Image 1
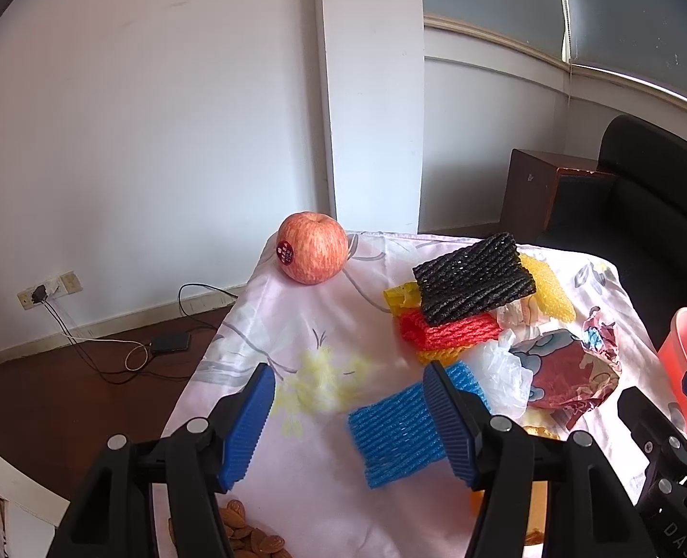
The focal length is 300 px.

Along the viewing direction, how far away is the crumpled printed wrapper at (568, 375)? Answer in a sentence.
The depth of the crumpled printed wrapper at (568, 375) is 6.6 inches.
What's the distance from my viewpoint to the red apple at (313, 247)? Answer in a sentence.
From the lens, the red apple at (313, 247) is about 12.0 inches away.
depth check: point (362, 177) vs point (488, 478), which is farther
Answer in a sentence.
Of point (362, 177) and point (488, 478), the more remote from the camera is point (362, 177).
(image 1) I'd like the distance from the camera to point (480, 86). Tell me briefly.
Point (480, 86) has a depth from the camera of 35.8 inches.
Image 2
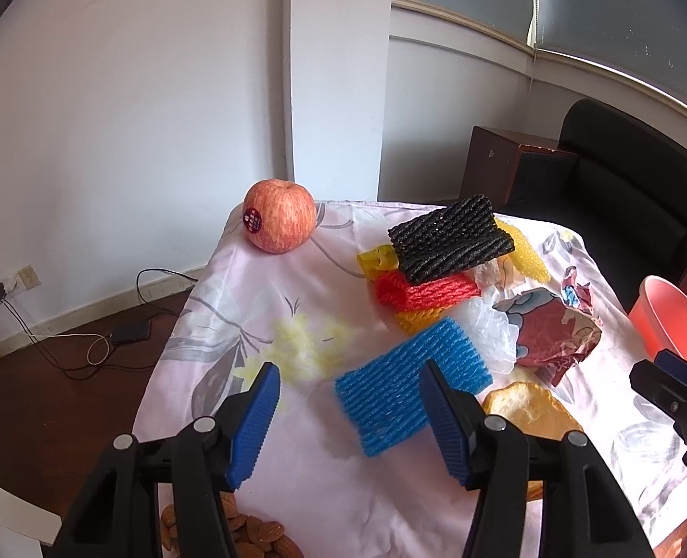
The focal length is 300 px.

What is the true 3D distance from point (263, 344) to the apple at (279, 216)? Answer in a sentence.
The distance separating point (263, 344) and the apple at (279, 216) is roughly 5.0 inches.
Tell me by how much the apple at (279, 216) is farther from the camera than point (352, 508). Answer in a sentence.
Along the viewing axis, the apple at (279, 216) lies beyond point (352, 508) by 5.9 inches.
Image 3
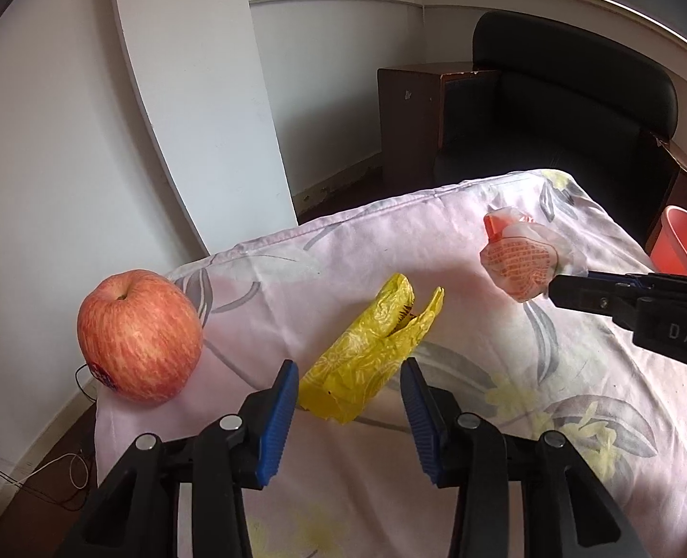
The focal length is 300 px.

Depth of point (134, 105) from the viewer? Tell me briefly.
The camera sees point (134, 105) at a depth of 17.7 inches.
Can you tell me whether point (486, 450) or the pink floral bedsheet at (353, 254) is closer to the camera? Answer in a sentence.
Between point (486, 450) and the pink floral bedsheet at (353, 254), the one that comes first in depth is point (486, 450).
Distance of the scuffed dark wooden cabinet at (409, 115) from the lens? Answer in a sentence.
The distance between the camera and the scuffed dark wooden cabinet at (409, 115) comes out to 25.4 inches.
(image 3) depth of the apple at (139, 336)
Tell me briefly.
The depth of the apple at (139, 336) is 4.9 inches.
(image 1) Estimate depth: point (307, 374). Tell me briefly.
The distance from the camera to point (307, 374) is 9.5 inches.
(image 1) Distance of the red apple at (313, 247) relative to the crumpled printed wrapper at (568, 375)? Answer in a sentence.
The red apple at (313, 247) lies at a distance from the crumpled printed wrapper at (568, 375) of about 10.4 inches.
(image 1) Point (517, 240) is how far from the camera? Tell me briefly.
Along the camera's viewing axis, point (517, 240) is 31.8 inches out.
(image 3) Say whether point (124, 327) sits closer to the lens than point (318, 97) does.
yes
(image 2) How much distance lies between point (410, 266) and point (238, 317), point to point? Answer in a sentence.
Measured point to point, point (410, 266) and point (238, 317) are 6.0 inches apart.
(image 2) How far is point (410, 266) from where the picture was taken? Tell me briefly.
The depth of point (410, 266) is 8.4 inches.
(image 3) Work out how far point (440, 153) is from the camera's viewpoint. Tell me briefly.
Point (440, 153) appears at a camera distance of 25.8 inches.
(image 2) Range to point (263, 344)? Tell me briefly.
Along the camera's viewing axis, point (263, 344) is 9.0 inches out.
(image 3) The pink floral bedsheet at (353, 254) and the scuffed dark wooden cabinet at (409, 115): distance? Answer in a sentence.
Going straight from the pink floral bedsheet at (353, 254) to the scuffed dark wooden cabinet at (409, 115) covers 23.4 inches.
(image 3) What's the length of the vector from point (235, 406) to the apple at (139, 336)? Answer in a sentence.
Point (235, 406) and the apple at (139, 336) sit about 2.7 inches from each other.
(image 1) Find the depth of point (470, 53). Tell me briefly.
Point (470, 53) sits 31.2 inches from the camera.
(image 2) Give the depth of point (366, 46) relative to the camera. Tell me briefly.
The scene depth at point (366, 46) is 24.0 inches.
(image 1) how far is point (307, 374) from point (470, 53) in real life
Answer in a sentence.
The vector from point (470, 53) to point (307, 374) has a length of 47.0 inches.
